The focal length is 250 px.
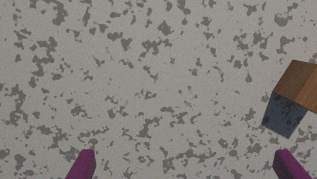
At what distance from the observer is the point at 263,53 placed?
23.6cm

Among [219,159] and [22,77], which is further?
[219,159]

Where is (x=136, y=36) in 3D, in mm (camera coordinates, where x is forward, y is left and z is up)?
(225, 19, 49)

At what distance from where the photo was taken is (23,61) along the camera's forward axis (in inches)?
8.78

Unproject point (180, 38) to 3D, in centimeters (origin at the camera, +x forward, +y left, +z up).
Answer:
(22.8, -2.0, 4.7)

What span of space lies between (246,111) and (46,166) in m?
0.208

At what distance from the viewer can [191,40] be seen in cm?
22.9

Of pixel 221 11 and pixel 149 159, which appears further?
pixel 149 159

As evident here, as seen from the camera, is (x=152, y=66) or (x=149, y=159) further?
(x=149, y=159)

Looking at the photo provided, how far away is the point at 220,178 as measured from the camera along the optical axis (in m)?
0.265

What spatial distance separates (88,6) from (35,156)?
6.08 inches

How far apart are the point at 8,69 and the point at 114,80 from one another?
0.311 ft

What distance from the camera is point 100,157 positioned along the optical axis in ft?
0.821

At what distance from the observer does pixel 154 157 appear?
254mm

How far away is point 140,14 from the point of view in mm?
220

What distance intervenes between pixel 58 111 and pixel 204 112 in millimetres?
141

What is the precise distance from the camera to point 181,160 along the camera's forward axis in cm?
25.7

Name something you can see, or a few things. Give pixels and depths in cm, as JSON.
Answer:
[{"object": "block", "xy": [300, 84], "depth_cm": 21.4}]
